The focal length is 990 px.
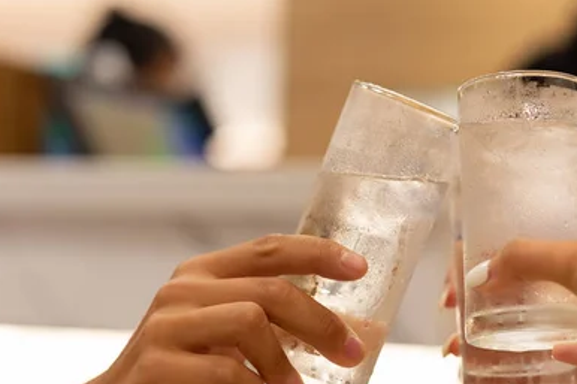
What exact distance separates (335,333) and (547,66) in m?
1.39

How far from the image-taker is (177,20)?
16.2ft

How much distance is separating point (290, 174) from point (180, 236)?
0.55ft

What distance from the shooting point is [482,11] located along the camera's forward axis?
3.47m

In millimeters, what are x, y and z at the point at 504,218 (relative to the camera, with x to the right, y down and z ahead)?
(133, 17, 602)

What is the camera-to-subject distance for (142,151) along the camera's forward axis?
2.13m

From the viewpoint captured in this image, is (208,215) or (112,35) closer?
(208,215)

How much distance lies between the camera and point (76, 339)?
1216mm

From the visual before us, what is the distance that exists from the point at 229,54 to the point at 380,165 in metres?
4.26

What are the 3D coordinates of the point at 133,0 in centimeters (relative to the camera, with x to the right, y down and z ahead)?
(-77, -95, 496)

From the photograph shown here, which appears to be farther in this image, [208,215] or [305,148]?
[305,148]

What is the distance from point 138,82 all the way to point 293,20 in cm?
99

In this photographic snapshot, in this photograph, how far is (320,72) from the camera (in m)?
3.68

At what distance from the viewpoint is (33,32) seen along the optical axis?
5195mm

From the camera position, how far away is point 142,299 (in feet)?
4.19

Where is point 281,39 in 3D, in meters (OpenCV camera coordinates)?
(-0.03, -0.61, 3.93)

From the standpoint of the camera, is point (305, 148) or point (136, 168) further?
point (305, 148)

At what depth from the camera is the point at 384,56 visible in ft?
11.8

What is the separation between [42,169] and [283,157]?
8.60ft

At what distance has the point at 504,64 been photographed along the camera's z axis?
3357 mm

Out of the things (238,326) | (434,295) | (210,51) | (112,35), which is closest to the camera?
(238,326)

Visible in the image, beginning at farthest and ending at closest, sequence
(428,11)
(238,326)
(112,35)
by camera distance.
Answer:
(428,11) > (112,35) > (238,326)

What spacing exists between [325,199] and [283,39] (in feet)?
10.5
